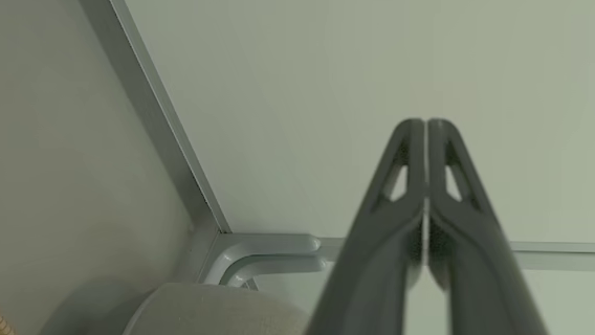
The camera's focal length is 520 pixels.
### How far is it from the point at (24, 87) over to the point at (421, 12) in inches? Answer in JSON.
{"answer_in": 18.6}

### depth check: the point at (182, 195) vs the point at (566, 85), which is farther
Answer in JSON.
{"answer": "point at (182, 195)"}

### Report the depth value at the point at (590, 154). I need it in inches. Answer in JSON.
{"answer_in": 25.9}

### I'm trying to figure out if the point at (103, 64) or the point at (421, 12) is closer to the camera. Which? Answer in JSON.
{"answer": "point at (421, 12)"}

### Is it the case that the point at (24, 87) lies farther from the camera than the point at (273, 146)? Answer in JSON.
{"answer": false}

